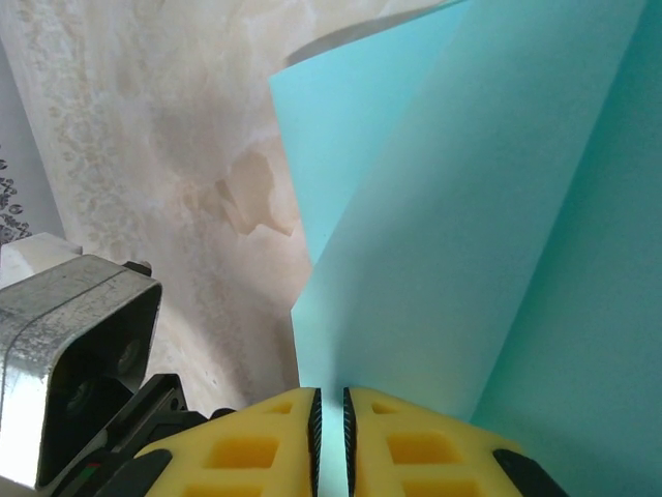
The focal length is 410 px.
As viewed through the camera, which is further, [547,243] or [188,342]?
[188,342]

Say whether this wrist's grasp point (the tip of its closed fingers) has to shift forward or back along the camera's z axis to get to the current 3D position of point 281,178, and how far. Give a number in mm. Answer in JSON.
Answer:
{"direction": "forward", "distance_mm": 25}

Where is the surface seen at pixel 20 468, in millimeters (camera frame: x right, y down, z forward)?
(-81, 56, 105)

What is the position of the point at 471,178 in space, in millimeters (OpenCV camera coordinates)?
(23, -12, 68)

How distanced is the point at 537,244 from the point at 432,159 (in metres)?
0.022

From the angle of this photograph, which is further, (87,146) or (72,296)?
(87,146)

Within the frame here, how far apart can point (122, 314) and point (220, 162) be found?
62mm

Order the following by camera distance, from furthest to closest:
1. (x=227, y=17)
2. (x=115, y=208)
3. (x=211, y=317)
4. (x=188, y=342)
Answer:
1. (x=115, y=208)
2. (x=188, y=342)
3. (x=211, y=317)
4. (x=227, y=17)

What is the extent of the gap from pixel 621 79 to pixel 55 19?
32.8 cm

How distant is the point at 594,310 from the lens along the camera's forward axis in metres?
0.062

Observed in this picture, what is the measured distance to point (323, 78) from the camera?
91 millimetres

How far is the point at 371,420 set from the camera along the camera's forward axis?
72mm

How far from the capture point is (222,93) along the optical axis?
13.0 cm

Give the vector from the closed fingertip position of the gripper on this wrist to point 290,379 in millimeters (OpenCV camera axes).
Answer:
(-16, 12, 58)

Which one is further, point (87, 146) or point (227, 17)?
point (87, 146)

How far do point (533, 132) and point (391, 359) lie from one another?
51 millimetres

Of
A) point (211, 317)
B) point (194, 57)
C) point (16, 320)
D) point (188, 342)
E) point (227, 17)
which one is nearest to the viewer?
point (16, 320)

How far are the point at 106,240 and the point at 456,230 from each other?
1.118 ft

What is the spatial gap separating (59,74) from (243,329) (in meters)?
0.266

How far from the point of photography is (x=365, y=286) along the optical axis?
0.085 meters

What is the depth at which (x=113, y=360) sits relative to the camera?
11.4cm

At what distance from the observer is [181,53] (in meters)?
0.143

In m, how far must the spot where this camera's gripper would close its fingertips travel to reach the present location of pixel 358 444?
0.028

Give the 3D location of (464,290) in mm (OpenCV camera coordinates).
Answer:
(25, 7, 75)

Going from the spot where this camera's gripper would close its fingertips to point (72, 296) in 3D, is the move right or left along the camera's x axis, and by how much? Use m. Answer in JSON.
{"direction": "left", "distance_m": 0.063}

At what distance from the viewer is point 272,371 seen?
0.161 meters

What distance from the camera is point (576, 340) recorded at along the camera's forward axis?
6.6 centimetres
